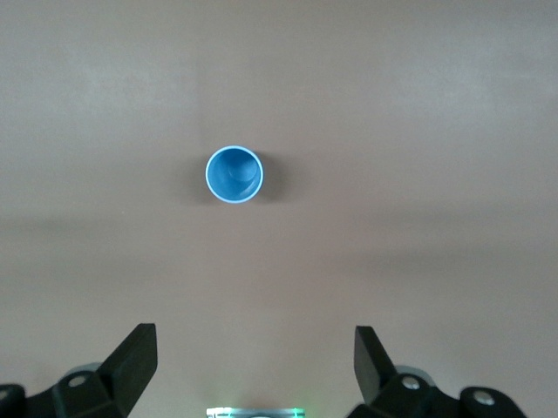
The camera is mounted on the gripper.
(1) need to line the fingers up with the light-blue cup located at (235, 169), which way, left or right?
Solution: Confirmed: left.
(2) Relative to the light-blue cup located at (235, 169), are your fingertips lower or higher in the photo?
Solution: The fingertips are lower in the photo.
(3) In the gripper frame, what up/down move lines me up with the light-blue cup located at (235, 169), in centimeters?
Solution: It's 8.1 cm up.
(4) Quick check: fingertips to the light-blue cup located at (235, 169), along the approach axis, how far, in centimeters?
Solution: About 40.3 cm, forward only.
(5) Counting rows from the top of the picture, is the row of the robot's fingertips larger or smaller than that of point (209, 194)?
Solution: The row number is larger for the robot's fingertips.
